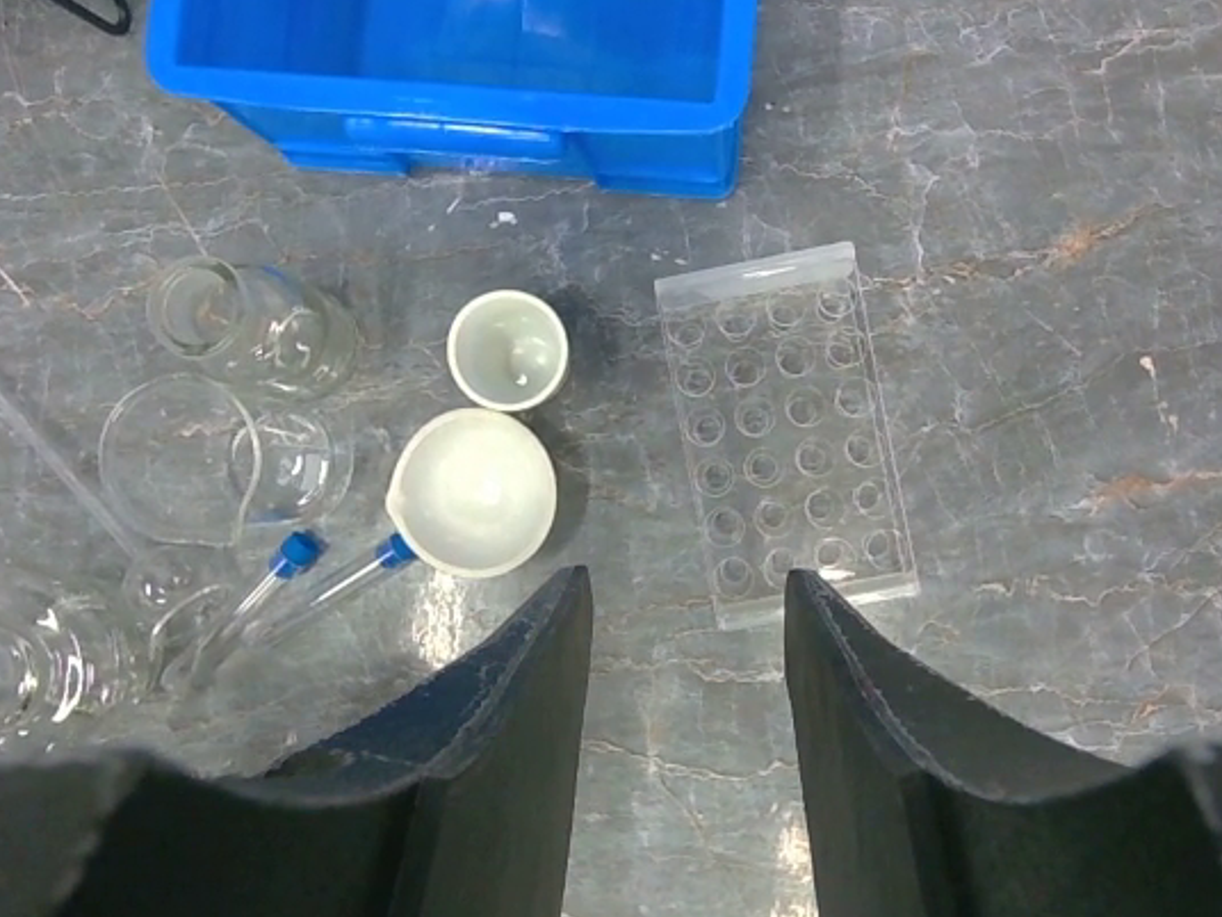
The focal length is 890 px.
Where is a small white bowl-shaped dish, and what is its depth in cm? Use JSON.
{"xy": [470, 491], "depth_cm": 35.2}
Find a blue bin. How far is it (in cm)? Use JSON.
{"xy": [577, 46], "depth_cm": 36.5}
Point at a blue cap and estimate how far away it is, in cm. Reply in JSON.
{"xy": [299, 553], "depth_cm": 36.0}
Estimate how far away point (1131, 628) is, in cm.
35.2
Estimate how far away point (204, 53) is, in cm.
30.3
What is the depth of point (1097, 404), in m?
0.35
